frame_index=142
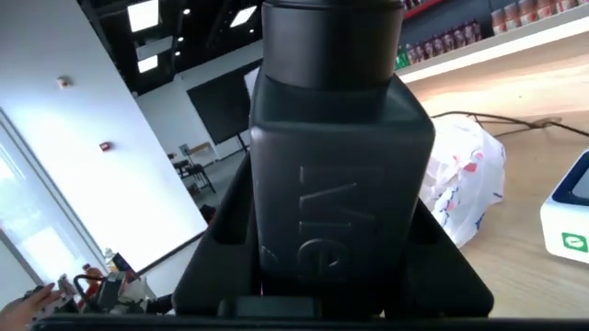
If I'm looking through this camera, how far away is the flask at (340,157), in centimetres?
About 5.9 cm
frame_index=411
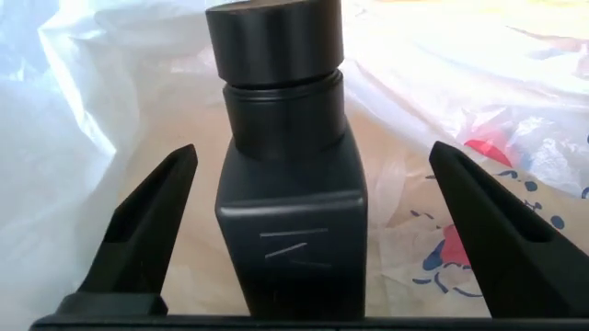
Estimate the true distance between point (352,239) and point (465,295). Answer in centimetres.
About 11.6 cm
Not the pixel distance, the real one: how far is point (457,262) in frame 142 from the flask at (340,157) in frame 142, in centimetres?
About 4.5 cm
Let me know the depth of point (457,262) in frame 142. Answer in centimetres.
About 7.6 cm
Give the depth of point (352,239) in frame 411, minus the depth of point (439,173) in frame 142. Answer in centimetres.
-46.6 cm
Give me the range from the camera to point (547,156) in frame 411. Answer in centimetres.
About 14.2 cm
